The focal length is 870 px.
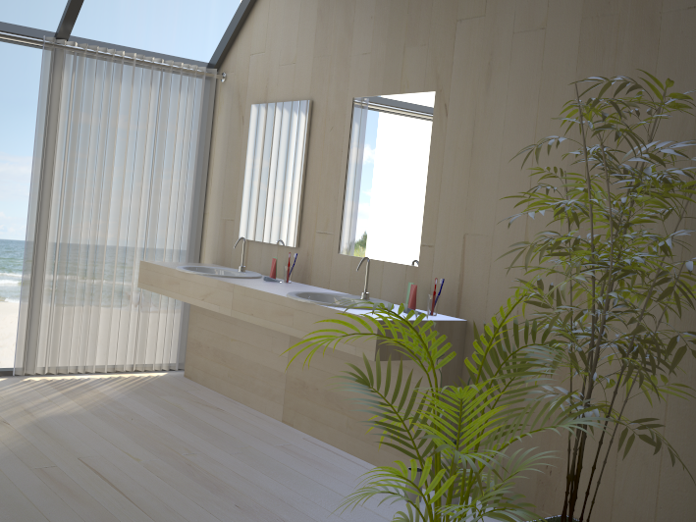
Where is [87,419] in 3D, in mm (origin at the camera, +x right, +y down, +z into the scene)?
(-1367, 832, 4551)

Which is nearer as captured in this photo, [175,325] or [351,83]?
[351,83]

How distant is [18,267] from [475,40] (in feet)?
41.3

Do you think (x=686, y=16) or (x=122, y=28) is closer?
(x=686, y=16)

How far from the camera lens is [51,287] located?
209 inches

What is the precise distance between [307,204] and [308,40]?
3.23 feet

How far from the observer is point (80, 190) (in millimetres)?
5370

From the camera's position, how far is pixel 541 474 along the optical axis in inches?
144

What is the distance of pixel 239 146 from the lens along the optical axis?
570 cm

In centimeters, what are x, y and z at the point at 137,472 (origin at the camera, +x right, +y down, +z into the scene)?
(-92, 92, 379)

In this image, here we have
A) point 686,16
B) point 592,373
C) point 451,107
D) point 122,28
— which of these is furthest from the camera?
point 122,28

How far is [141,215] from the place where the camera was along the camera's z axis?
5.67 meters

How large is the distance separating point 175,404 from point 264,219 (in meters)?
1.24

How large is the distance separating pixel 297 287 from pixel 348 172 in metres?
0.70

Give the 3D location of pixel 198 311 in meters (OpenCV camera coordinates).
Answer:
(-0.99, 0.33, 5.75)

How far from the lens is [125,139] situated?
5501 millimetres

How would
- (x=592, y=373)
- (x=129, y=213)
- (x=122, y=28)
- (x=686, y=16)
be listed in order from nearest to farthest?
(x=592, y=373)
(x=686, y=16)
(x=129, y=213)
(x=122, y=28)

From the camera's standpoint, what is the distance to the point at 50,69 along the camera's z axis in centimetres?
515

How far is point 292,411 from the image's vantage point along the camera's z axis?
4857 millimetres

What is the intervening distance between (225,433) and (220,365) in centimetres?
96

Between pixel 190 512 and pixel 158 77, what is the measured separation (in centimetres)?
317

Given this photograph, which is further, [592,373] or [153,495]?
[153,495]

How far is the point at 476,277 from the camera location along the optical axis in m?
3.99
